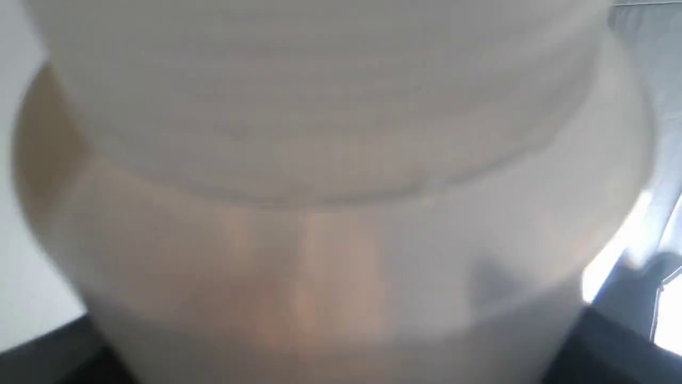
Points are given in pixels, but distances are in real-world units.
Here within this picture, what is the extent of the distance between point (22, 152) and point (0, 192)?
0.86 inches

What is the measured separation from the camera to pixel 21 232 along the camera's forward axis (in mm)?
245

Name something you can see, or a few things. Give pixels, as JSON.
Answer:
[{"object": "bottle", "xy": [330, 213]}]

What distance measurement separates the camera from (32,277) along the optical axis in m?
0.255

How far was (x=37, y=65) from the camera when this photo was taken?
0.790 feet

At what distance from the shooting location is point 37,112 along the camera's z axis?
0.782 ft

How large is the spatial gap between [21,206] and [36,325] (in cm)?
6.9

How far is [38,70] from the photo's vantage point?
0.791 feet

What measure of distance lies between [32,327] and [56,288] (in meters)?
0.023

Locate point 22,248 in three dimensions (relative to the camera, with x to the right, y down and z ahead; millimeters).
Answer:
(-165, 35, 247)

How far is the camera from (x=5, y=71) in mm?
226

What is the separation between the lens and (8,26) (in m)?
0.225

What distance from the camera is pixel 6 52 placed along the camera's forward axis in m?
0.226

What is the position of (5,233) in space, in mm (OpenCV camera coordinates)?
(-167, 26, 237)
